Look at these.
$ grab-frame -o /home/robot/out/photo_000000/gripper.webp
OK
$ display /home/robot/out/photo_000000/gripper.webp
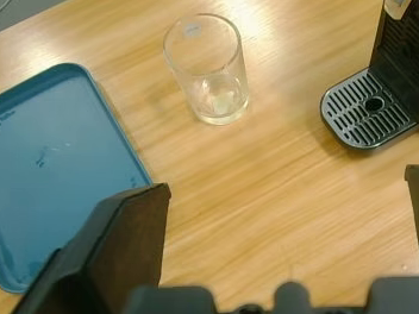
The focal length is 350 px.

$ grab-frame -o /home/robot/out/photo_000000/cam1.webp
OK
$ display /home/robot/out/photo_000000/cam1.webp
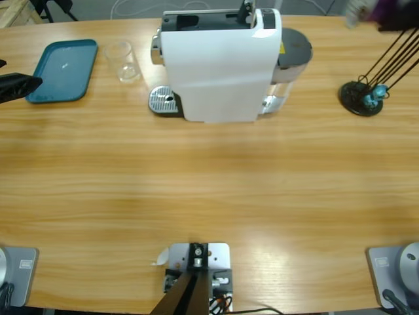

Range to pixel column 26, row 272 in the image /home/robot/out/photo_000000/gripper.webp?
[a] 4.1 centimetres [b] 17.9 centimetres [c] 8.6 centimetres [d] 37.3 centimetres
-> [d] 37.3 centimetres
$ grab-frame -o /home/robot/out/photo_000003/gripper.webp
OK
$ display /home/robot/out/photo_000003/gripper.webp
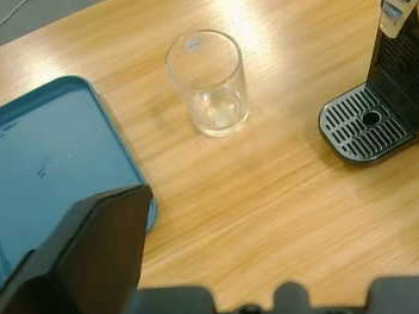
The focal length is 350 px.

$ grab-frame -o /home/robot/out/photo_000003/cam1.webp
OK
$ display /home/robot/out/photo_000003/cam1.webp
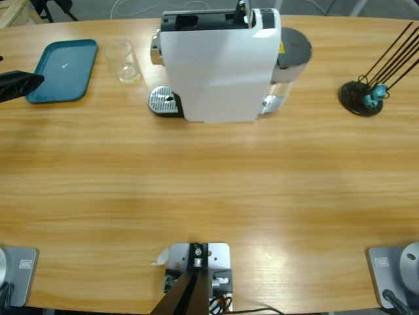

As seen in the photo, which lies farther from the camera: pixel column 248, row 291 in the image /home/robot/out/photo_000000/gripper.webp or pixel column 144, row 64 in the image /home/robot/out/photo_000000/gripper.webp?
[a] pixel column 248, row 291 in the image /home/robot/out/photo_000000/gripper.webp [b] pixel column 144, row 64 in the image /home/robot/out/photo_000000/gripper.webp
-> [b] pixel column 144, row 64 in the image /home/robot/out/photo_000000/gripper.webp
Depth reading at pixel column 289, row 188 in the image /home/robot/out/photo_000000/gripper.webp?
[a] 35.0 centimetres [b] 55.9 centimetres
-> [a] 35.0 centimetres
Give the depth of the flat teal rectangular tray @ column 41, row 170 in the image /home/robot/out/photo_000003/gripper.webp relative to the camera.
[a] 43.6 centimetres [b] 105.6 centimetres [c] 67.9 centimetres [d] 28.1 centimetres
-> [a] 43.6 centimetres
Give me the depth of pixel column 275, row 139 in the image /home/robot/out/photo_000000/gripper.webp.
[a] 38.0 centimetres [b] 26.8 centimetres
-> [a] 38.0 centimetres
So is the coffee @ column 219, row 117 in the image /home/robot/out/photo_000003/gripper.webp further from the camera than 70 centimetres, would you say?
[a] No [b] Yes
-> [a] No
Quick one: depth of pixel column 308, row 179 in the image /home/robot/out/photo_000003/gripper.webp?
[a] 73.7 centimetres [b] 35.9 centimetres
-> [b] 35.9 centimetres
